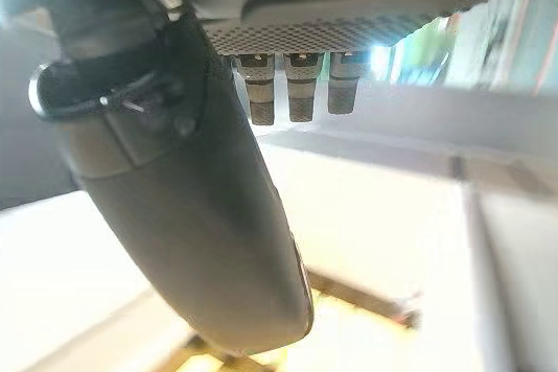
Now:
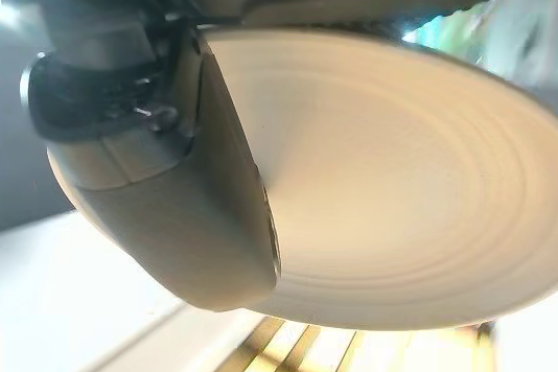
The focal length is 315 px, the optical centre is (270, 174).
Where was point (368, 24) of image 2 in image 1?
on the gripper
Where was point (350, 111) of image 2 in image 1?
hidden
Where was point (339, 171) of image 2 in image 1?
hidden
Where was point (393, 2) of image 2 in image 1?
on the gripper
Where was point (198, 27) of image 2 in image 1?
on the gripper
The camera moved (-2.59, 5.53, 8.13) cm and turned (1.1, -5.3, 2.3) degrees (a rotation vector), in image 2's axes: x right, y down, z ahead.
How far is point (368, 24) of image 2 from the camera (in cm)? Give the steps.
Same point in image 1: it moves with the camera, so can't triangulate
Depth by eye: about 5.9 cm
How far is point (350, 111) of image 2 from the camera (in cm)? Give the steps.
Same point in image 1: hidden, so can't triangulate
Depth by eye: about 11.2 cm
